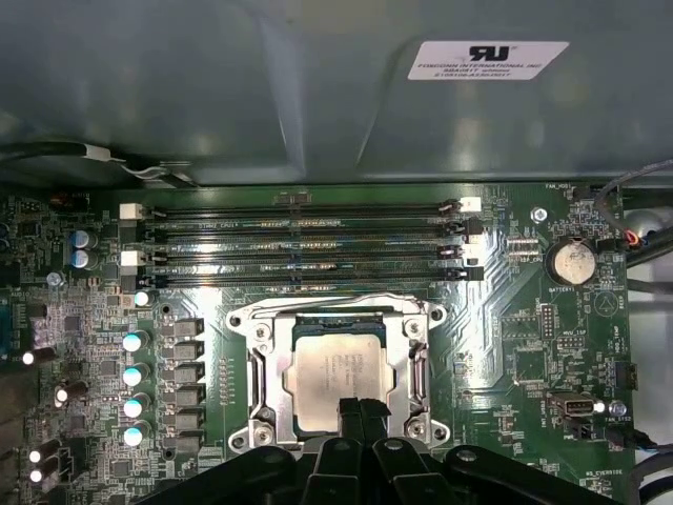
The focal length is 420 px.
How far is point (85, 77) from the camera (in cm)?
10.1
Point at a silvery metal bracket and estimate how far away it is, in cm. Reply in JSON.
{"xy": [276, 372], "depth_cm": 18.7}
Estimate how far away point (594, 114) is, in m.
0.123
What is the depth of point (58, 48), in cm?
8.8
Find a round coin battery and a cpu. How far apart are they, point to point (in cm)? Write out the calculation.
Round coin battery: at (575, 258), depth: about 19.6 cm
Cpu: at (342, 370), depth: about 18.7 cm
Offset across the image: about 12.1 cm
Depth offset = 19.6 - 18.7 = 0.9 cm
Distance = sqrt(offset across the image^2 + depth offset^2) = sqrt(12.1^2 + 0.9^2) = 12.1 cm
